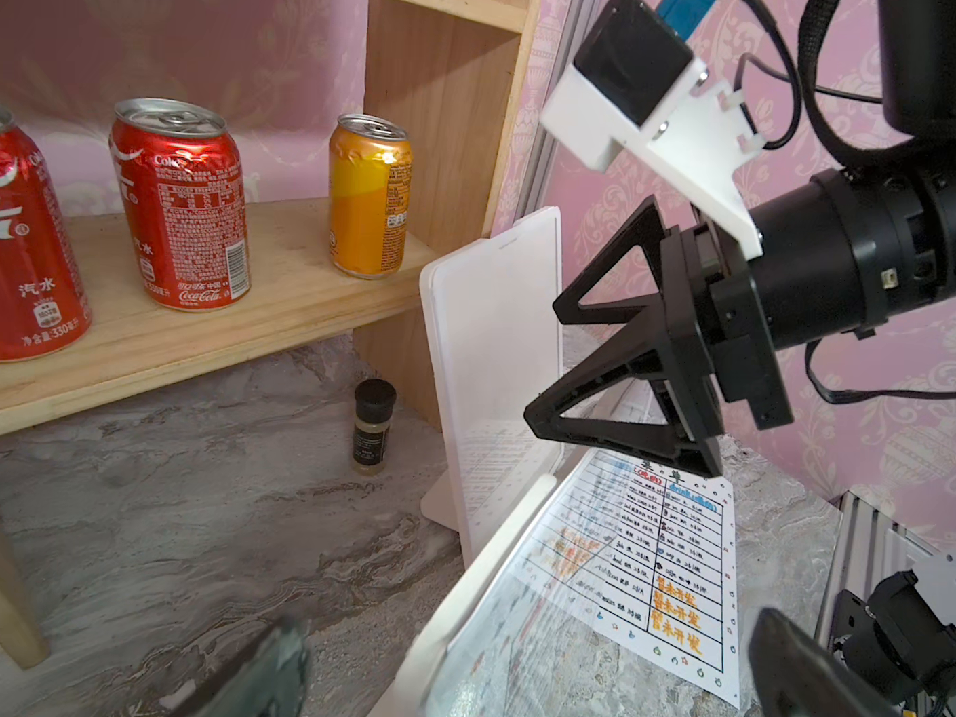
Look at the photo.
> What's the horizontal direction, as seen in this image, that the orange can at (369,142) should be moved to line up with the gripper?
right
> Looking at the image, are the gripper's fingertips to the left or to the right of the small black-lidded jar?
right
> Toward which side of the frame must the small black-lidded jar be moved to get to the red cola can at (175,150)? Say left or right.
left
> Versus the small black-lidded jar, is the red cola can at (175,150) closer or farther in camera depth?
closer
> moving the gripper 800 mm forward: do the fingertips end up short of the orange can at (369,142)? (Y/N)
N
